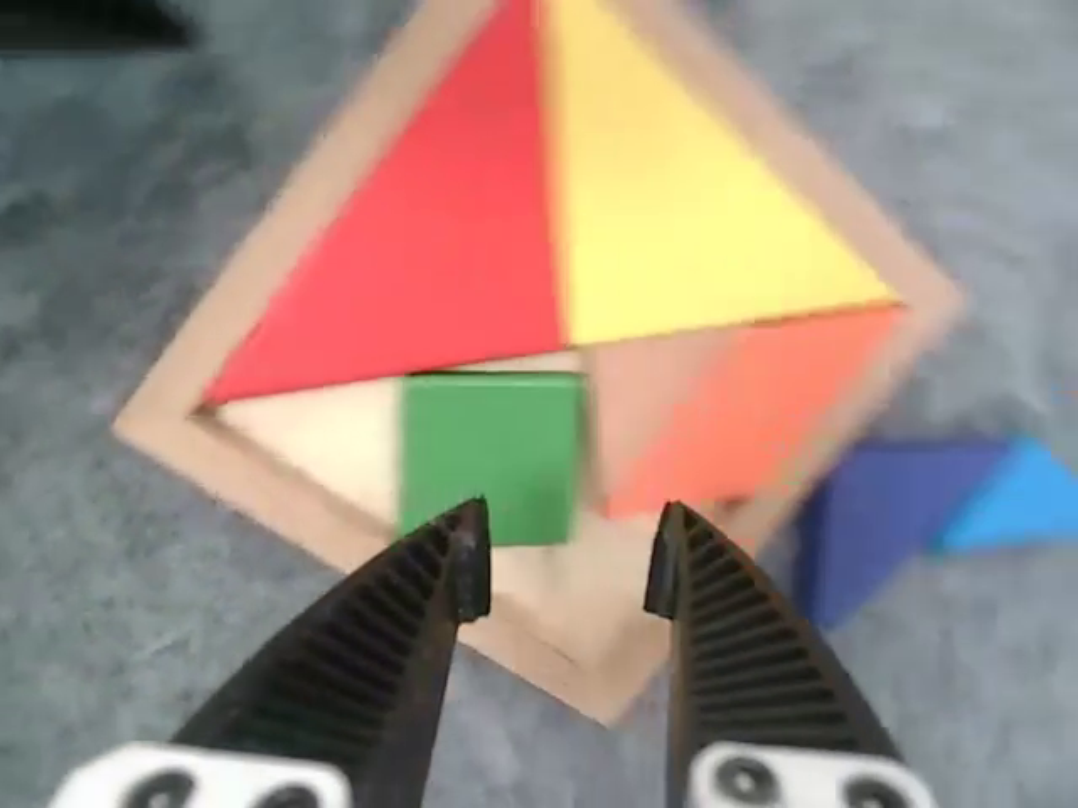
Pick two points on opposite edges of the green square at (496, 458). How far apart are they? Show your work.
Physical span ≈ 3.7 cm
Edge pixels: (397, 457), (582, 460)
Span in pixels = √((582 - 397)² + (460 - 457)²) = 185 px
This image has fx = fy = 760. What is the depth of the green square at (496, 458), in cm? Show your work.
Depth = focal length · physical span / span in pixels = 760 · 3.7 / 185 = 15.2 cm
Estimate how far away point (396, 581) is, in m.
0.10
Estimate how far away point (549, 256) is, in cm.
14.6
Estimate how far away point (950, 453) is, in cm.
17.5
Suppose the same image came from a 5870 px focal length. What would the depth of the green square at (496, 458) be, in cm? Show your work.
Depth = focal length · physical span / span in pixels = 5870 · 3.7 / 185 = 117.4 cm
